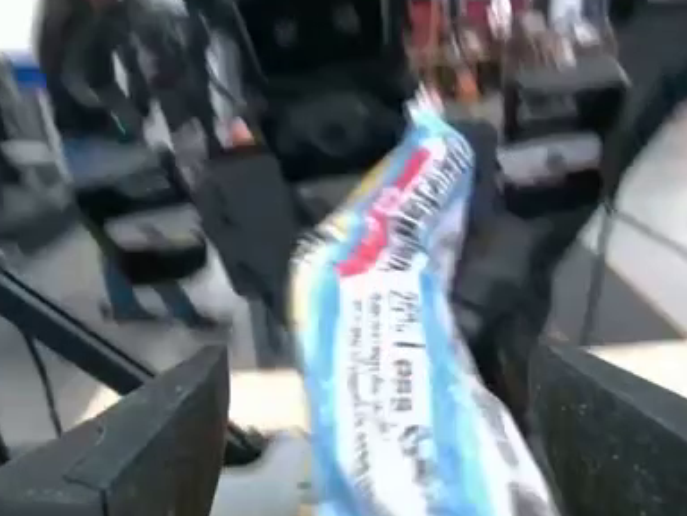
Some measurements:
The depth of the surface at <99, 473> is 6.1 centimetres.
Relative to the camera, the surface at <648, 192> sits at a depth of 371.7 centimetres.
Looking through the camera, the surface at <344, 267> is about 10.5 centimetres away.
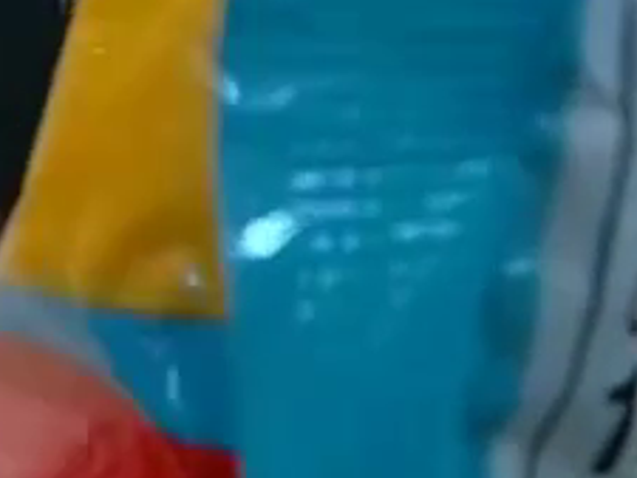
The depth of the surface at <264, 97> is 5.4 centimetres.
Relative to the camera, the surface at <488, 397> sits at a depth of 5.5 centimetres.
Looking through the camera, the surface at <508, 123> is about 5.5 centimetres away.
